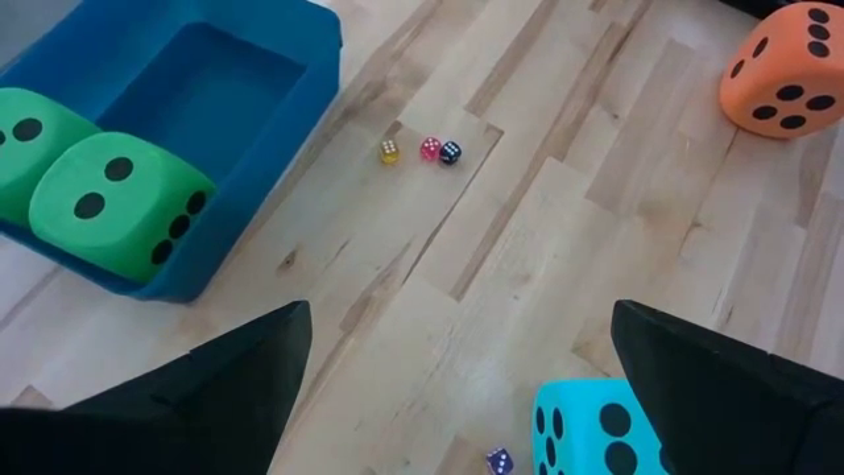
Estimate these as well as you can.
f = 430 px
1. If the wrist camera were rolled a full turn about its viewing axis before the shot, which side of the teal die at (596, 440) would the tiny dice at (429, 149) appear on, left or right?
left
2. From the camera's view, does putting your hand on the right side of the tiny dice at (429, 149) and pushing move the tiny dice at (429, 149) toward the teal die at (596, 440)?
no
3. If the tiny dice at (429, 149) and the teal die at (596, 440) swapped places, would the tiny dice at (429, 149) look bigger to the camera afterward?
yes
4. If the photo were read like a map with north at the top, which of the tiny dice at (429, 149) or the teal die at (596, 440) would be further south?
the teal die
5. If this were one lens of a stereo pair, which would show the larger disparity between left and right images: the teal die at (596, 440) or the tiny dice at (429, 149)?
the teal die
